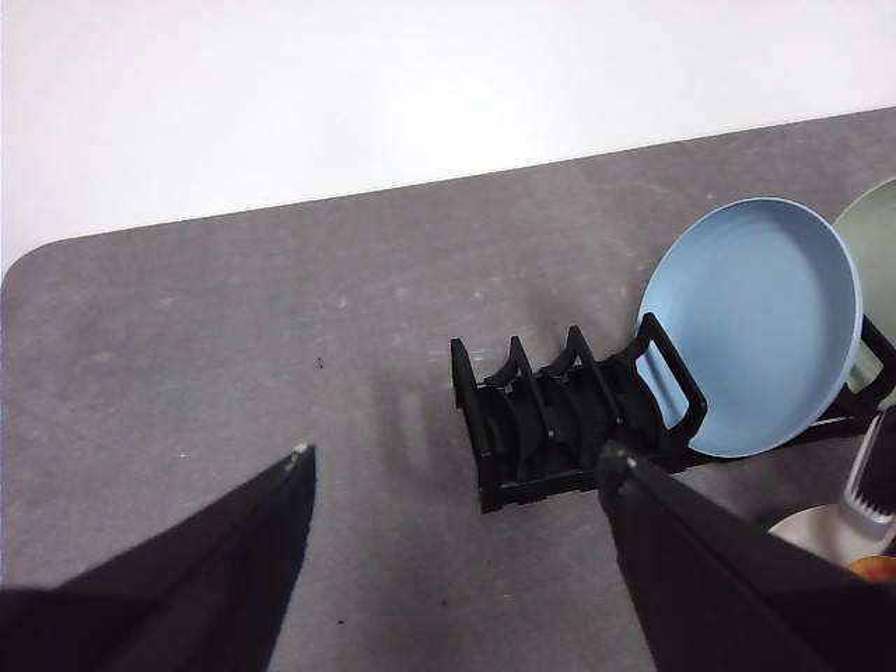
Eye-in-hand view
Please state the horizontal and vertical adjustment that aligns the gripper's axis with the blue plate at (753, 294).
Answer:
Right by 9.1 in / down by 2.9 in.
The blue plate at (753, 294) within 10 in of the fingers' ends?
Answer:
No.
